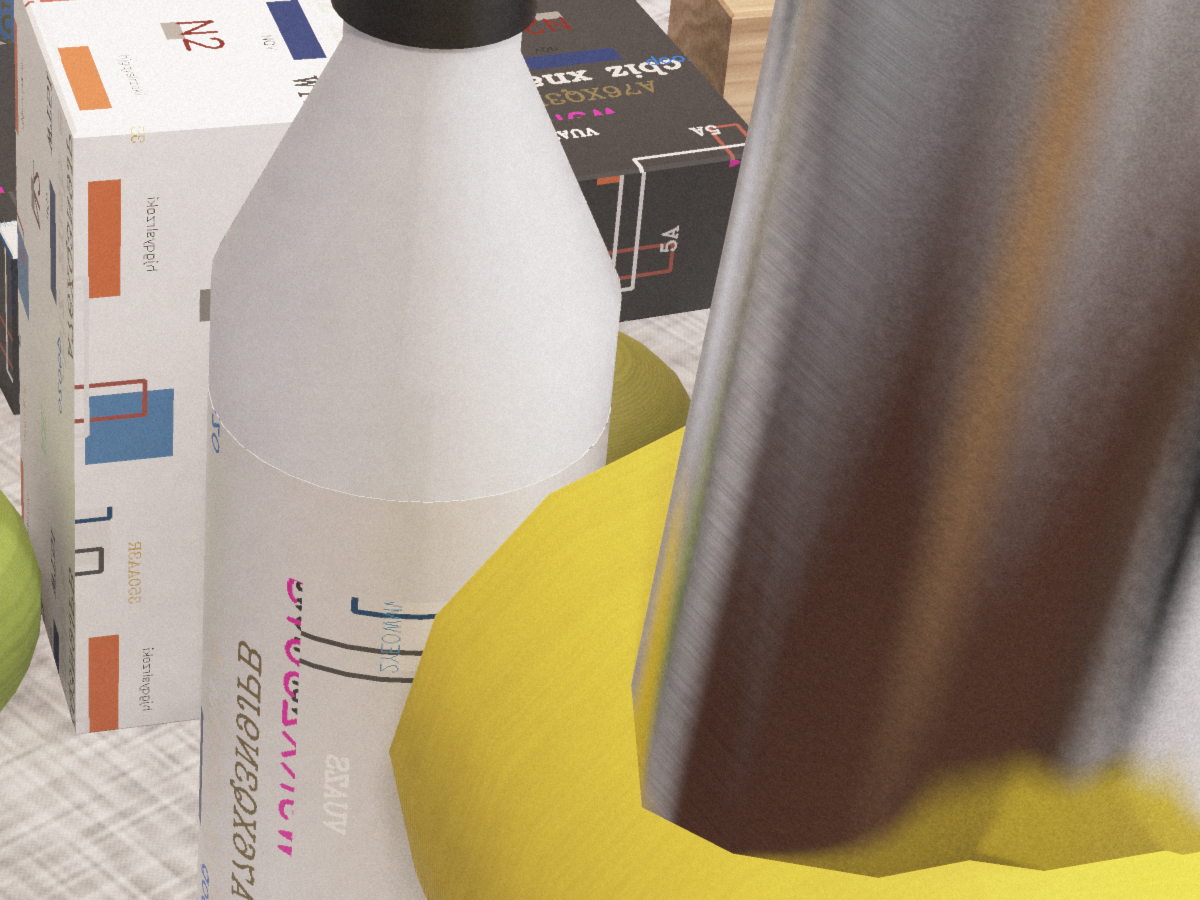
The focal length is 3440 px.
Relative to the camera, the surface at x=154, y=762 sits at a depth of 637 millimeters.
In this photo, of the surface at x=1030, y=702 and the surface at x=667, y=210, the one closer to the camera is the surface at x=1030, y=702.
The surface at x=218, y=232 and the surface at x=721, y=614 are 221 millimeters apart.
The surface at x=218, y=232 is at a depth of 590 millimeters.
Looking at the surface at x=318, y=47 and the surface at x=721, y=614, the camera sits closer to the surface at x=721, y=614.
